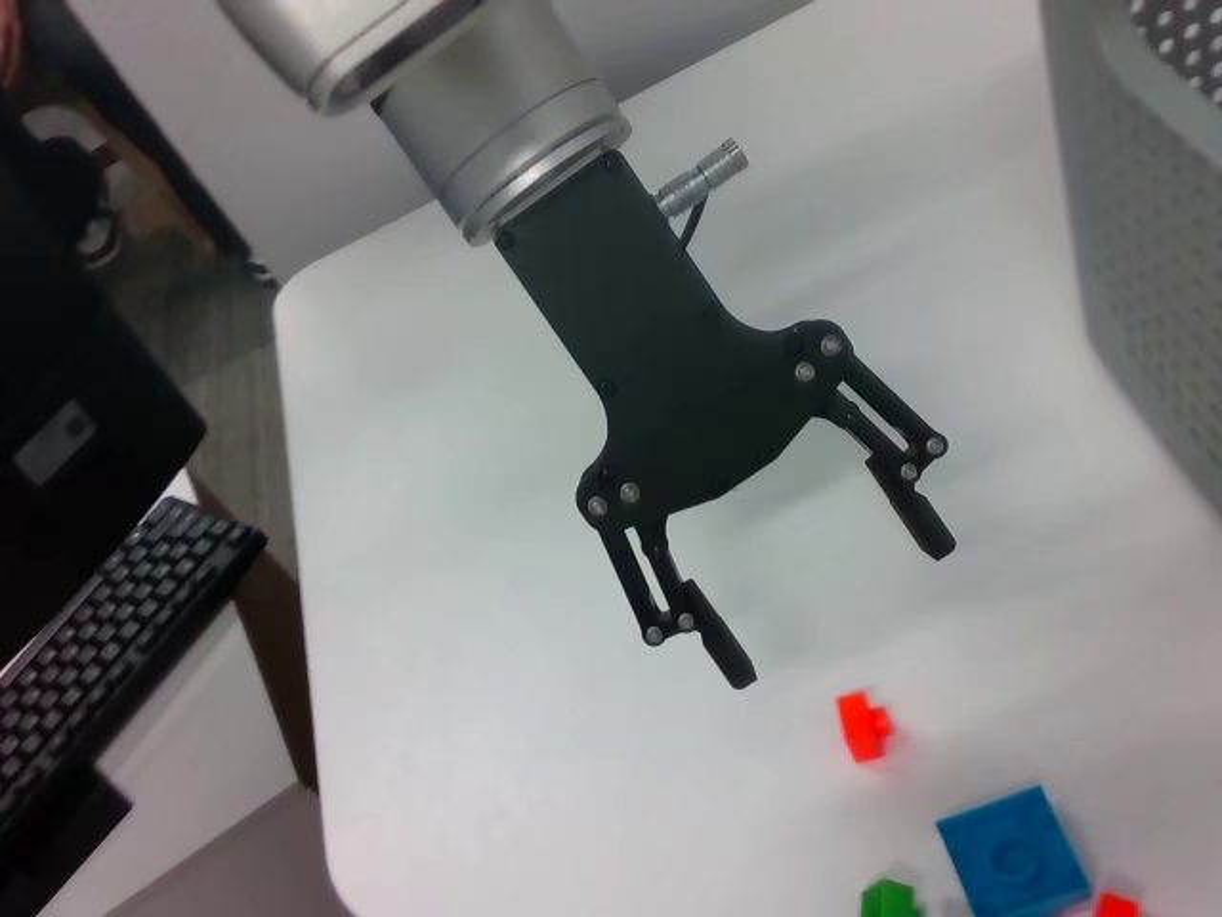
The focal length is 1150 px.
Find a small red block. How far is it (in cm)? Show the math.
Location: (863, 725)
Endpoints: (855, 692), (877, 759)
Apparent size = √((877 − 855)² + (759 − 692)²) = 71 px
Physical size ≈ 2.1 cm
Distance = focal length × physical size / apparent size = 1150 × 2.1 / 71 = 34.0 cm
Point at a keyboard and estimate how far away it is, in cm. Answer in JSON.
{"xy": [117, 631], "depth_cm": 81.3}
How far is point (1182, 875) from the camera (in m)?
0.31
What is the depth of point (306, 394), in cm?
59.7
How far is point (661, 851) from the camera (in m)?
0.37
